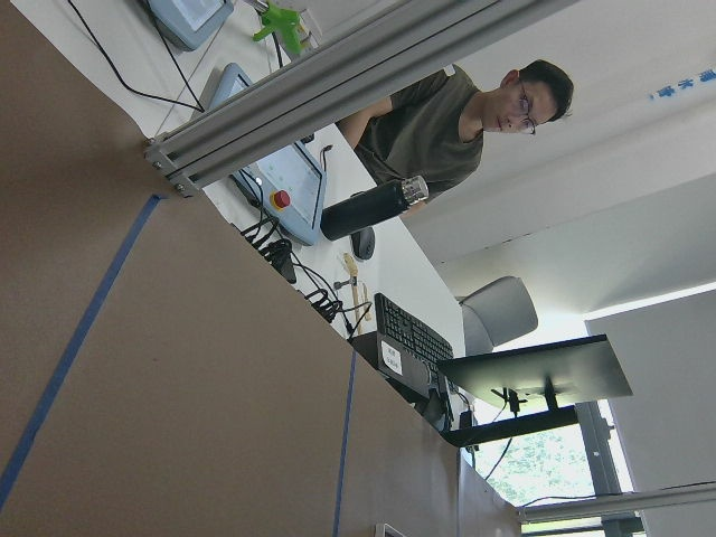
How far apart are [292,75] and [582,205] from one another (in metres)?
2.041

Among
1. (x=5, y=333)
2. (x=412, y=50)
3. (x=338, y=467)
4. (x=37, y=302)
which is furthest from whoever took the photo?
(x=338, y=467)

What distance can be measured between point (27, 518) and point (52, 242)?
0.681 feet

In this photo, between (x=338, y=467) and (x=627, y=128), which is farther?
(x=627, y=128)

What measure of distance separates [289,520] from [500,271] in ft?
6.806

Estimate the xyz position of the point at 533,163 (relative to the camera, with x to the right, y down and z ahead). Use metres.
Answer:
(0.832, -0.513, 2.479)

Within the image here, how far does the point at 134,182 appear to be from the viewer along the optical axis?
0.523 metres

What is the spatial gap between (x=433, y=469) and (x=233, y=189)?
0.606 m

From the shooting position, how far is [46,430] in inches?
14.81

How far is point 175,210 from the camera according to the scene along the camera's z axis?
56.2 centimetres

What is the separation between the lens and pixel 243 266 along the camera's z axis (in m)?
0.638

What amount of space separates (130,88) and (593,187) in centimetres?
203.4

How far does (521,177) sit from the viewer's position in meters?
2.488

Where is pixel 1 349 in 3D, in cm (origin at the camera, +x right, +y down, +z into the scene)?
(-25.3, 5.5, 36.7)

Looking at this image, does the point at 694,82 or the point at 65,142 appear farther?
the point at 694,82

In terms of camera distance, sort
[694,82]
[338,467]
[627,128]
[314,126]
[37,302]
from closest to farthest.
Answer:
[37,302]
[314,126]
[338,467]
[694,82]
[627,128]

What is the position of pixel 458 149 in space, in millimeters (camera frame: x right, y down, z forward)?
(338, -415, 1765)

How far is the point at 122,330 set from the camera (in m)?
0.460

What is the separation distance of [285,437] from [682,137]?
7.321 feet

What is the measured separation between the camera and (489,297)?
7.609ft

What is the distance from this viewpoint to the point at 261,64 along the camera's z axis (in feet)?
3.509

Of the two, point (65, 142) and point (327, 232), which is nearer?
point (65, 142)

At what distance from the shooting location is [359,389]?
0.796 meters
